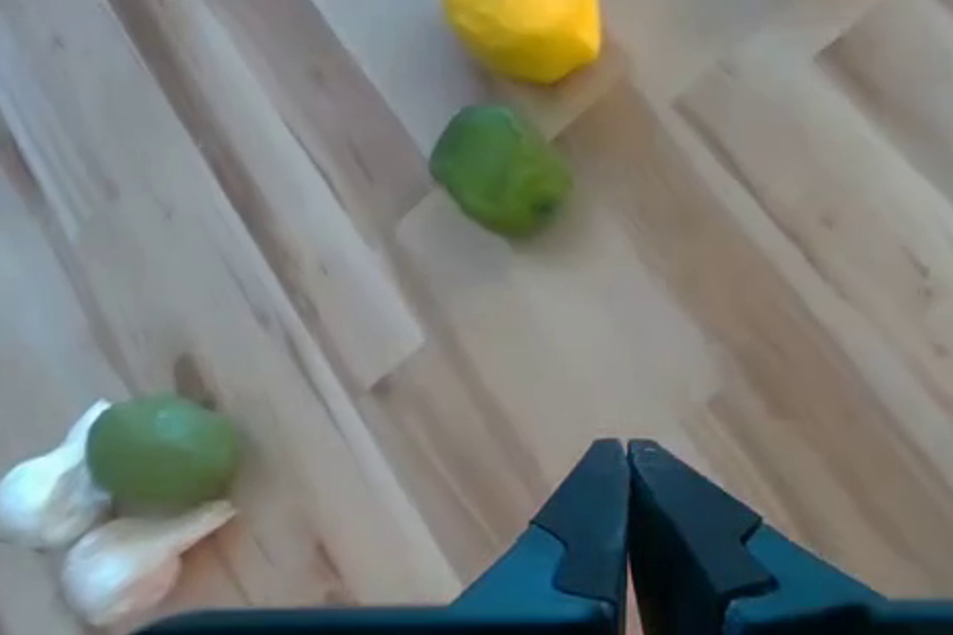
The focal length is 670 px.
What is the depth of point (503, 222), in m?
0.23
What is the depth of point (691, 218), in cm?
24.5
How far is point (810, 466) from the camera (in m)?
0.23
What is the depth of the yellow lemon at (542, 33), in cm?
24.7
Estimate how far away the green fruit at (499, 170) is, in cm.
24.0
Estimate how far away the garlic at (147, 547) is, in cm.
28.5
